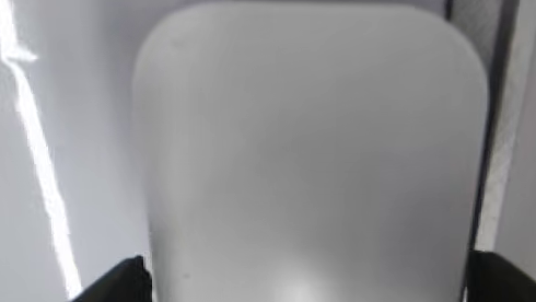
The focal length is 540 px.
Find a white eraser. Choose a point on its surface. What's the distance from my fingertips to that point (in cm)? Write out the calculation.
Where the fingertips would meet: at (306, 291), depth ≈ 12.1 cm
White eraser: at (310, 221), depth ≈ 10.4 cm
Forward = object depth - fingertip depth = 10.4 - 12.1 = -1.7 cm
Right of the fingertips ≈ 0.1 cm
Down from the fingertips ≈ -1.7 cm
Straight-line distance = √(forward² + right² + down²) = √((-1.7)² + 0.1² + (-1.7)²) = 2.4 cm
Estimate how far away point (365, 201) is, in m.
0.103
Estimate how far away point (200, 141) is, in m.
0.099
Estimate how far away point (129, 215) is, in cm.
14.9
